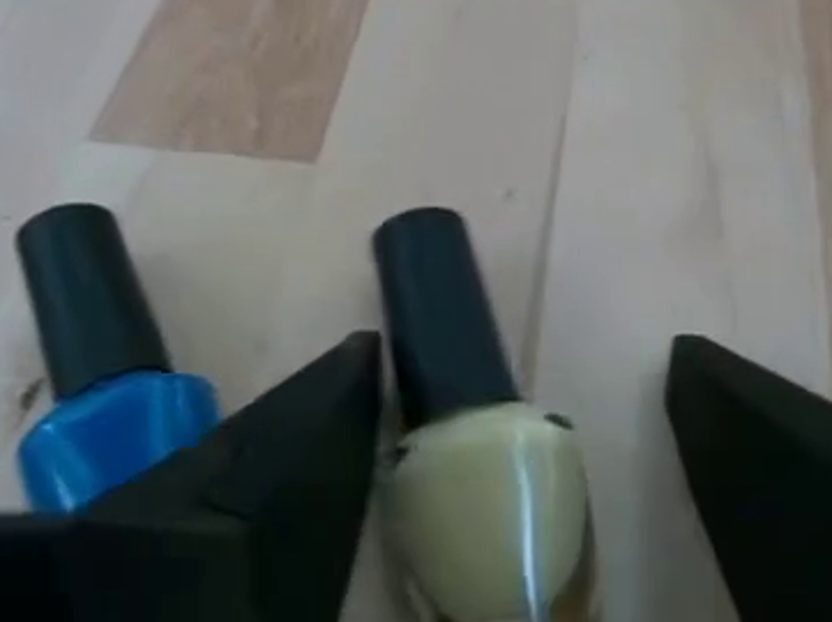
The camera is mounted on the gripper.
Operator: Does the black cap near x=448, y=316 sit on the left-hand side of the gripper in this picture?
Options: No | Yes
Robot: Yes
